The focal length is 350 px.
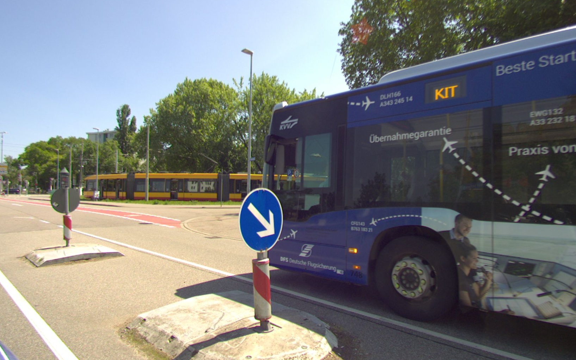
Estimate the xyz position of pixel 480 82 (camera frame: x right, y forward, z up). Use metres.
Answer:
(2.00, 3.70, 0.99)

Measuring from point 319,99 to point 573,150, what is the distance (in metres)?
3.03

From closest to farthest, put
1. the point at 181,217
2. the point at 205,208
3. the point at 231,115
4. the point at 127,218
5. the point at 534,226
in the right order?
1. the point at 534,226
2. the point at 127,218
3. the point at 181,217
4. the point at 205,208
5. the point at 231,115

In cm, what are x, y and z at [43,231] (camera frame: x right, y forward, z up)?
(-878, 1243, -179)

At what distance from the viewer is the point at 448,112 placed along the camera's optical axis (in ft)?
12.8

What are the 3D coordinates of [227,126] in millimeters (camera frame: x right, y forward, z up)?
(-8995, 51617, 7694)

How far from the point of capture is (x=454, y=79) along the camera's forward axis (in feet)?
12.7

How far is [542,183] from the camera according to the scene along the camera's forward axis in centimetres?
325

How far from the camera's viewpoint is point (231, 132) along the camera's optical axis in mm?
51778

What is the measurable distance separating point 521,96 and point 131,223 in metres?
16.0

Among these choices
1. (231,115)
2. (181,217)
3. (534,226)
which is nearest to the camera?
(534,226)

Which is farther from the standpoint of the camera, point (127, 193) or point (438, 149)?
point (127, 193)

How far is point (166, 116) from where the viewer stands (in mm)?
53107

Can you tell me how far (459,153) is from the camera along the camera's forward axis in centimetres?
387

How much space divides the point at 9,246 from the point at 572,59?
1185 cm

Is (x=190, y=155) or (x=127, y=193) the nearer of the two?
(x=127, y=193)

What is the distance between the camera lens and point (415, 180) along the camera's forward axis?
4.09 m

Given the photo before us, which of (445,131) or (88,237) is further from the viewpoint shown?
(88,237)

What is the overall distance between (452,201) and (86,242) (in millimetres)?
9847

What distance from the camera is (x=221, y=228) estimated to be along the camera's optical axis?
47.1 ft

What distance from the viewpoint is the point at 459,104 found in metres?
3.80

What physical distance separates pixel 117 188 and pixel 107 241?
36.3 m

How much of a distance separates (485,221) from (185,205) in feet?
104
